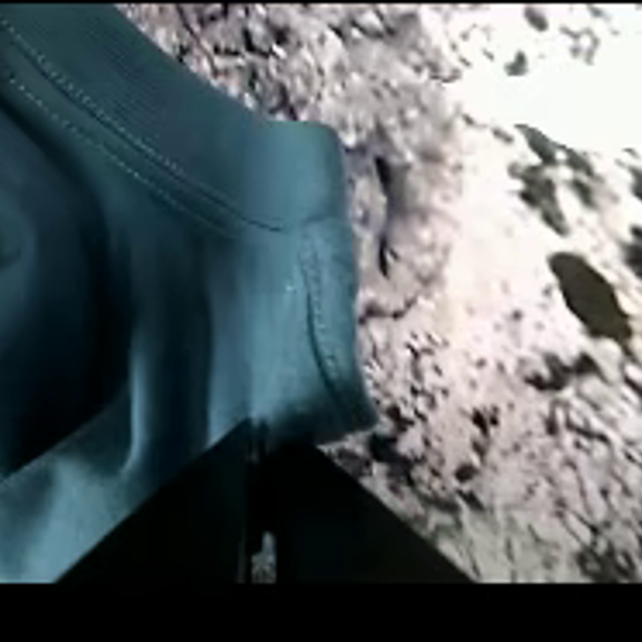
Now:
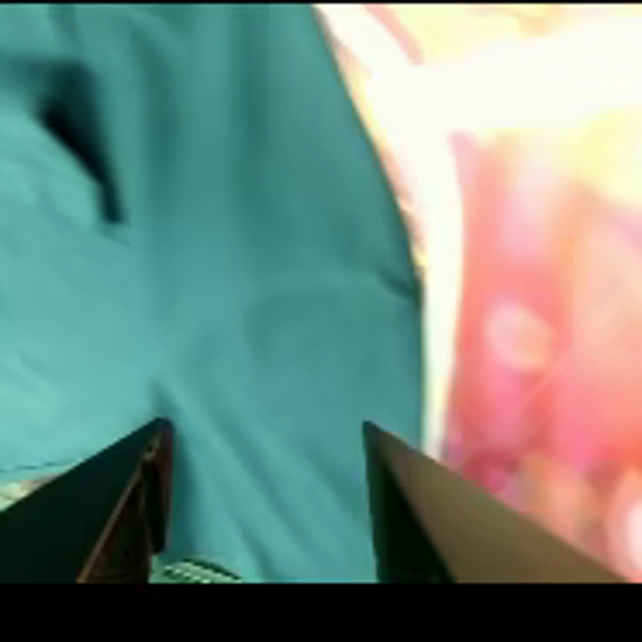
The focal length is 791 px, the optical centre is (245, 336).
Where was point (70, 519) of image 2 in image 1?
on the gripper
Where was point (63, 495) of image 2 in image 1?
on the gripper
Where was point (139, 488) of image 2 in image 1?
on the gripper
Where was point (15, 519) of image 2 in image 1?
on the gripper
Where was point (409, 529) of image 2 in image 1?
on the gripper
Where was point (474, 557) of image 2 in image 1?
on the gripper
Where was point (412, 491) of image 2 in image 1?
on the gripper
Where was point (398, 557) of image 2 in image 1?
on the gripper
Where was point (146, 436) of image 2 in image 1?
on the gripper
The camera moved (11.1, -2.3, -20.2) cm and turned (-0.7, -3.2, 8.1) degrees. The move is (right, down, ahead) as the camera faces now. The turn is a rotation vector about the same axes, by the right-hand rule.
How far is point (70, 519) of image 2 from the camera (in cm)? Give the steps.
Same point in image 1: it moves with the camera, so can't triangulate
Depth by eye ~ 11.3 cm
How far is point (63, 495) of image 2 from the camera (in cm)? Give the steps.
Same point in image 1: it moves with the camera, so can't triangulate
Depth by eye ~ 12.2 cm
